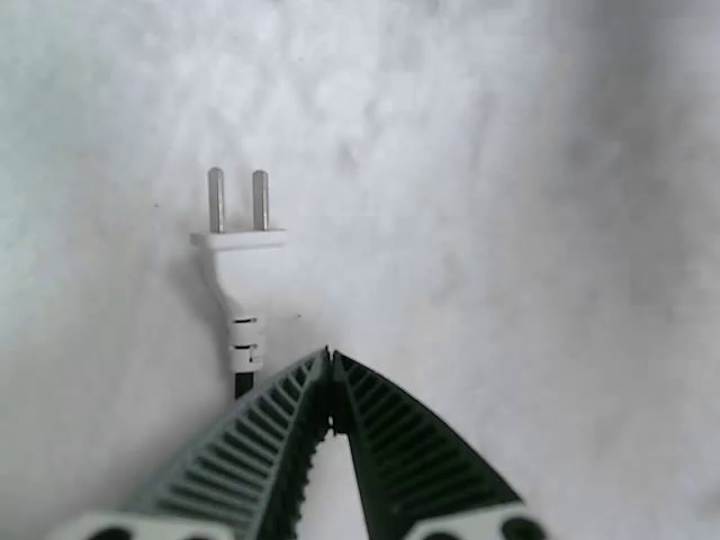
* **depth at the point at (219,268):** 12 cm
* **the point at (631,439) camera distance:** 13 cm
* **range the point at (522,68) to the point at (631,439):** 10 cm
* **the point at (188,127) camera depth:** 13 cm
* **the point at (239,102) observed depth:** 13 cm
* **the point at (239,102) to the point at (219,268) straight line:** 5 cm
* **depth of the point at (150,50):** 14 cm
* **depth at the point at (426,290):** 13 cm
